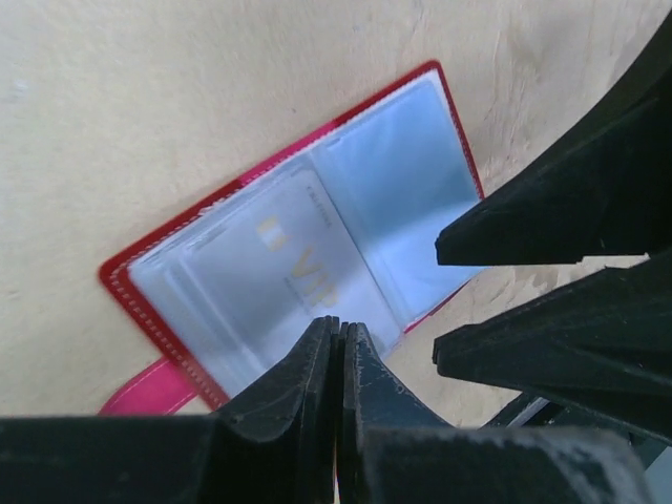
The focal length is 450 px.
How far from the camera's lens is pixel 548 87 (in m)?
0.235

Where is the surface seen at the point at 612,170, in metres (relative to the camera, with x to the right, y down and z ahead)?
(0.086, -0.025, 0.136)

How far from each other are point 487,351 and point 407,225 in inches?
3.40

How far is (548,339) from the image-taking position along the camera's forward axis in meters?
0.116

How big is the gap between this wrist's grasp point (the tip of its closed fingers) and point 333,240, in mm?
42

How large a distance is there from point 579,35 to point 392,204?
0.496 ft

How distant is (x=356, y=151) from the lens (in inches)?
7.13

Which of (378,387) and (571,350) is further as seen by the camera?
(571,350)

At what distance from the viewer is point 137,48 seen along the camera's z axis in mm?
150

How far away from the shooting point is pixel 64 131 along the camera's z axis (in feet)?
0.478

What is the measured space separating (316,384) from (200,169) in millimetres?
104

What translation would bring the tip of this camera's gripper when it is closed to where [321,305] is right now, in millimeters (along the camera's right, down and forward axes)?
(-7, -4, 33)

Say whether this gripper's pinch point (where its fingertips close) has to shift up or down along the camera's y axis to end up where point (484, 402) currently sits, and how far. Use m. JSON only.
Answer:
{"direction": "down", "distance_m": 0.064}

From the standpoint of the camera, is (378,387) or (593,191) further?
(593,191)

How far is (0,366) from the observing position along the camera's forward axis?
0.150 meters

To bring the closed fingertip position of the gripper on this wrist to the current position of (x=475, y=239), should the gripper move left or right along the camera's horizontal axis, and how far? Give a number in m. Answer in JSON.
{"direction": "right", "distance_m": 0.049}

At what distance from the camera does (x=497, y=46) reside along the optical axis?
0.701 feet

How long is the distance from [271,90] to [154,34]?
42mm

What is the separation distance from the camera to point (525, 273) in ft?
0.837

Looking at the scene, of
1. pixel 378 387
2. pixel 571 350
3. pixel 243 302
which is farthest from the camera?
pixel 243 302

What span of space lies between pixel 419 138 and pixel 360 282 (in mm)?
66

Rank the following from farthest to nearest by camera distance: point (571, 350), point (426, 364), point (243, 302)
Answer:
1. point (426, 364)
2. point (243, 302)
3. point (571, 350)

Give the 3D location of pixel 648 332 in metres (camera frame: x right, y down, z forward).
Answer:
(0.077, 0.020, 0.106)

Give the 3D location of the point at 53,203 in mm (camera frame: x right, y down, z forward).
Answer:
(-89, -15, 148)

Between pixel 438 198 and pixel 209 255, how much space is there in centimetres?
10.4

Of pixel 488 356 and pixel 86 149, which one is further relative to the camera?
pixel 86 149

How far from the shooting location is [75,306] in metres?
0.156
